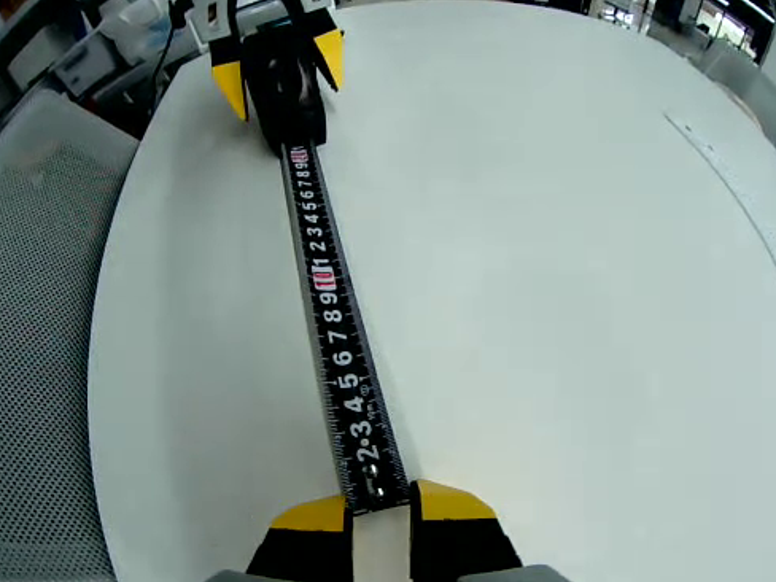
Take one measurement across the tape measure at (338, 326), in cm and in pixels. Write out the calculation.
Real span ≈ 2.2 cm
Endpoints: (311, 334), (362, 320)
Span in pixels = sqrt((362 - 311)^2 + (334 - 320)^2) = 53 px
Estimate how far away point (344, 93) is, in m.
0.23
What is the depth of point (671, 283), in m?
0.15
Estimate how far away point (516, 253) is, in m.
0.16
